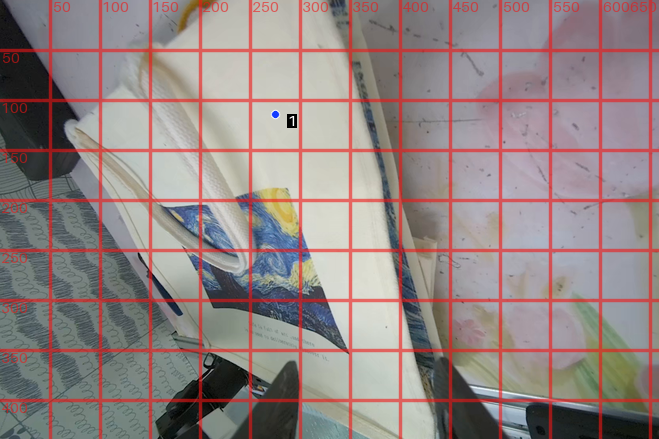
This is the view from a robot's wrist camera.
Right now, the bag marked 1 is 5.0 inches from the gripper tips.
